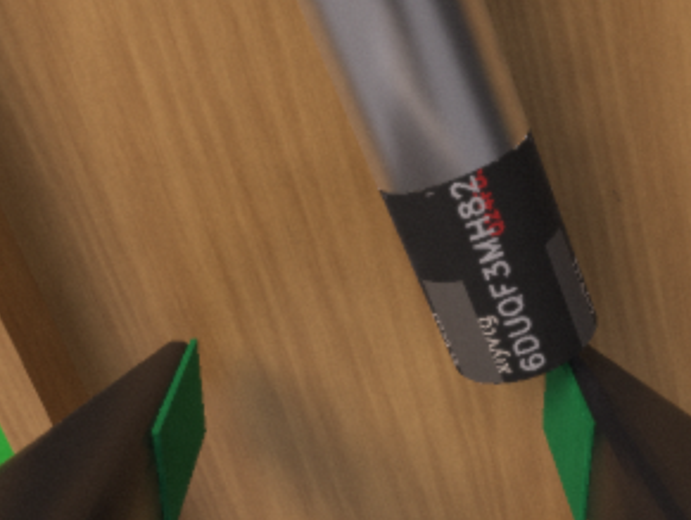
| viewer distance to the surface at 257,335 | 0.129 metres |
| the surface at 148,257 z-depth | 0.125 metres |
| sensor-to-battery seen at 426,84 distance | 0.093 metres |
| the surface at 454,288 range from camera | 0.104 metres |
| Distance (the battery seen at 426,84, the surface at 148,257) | 0.054 metres |
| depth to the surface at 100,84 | 0.115 metres |
